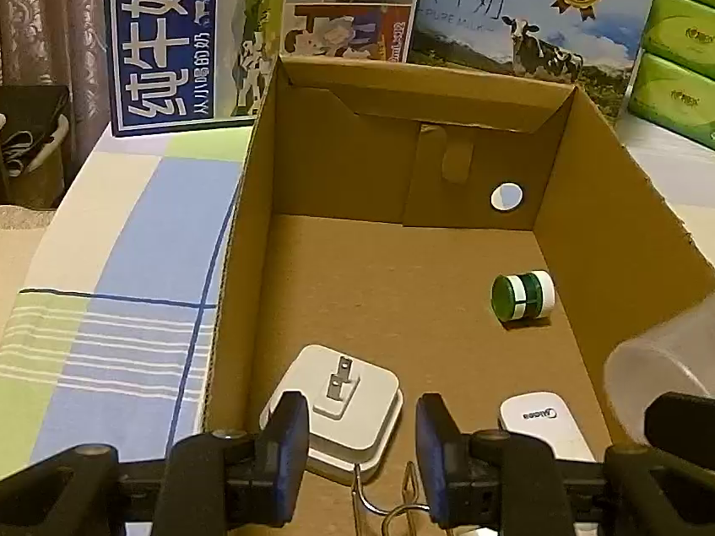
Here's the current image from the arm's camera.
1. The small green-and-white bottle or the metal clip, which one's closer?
metal clip
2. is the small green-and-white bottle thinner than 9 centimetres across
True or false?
True.
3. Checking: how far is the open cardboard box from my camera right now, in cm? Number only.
34.4
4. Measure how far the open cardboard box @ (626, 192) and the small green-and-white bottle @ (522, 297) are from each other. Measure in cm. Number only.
9.5
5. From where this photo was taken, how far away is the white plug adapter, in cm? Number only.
29.9
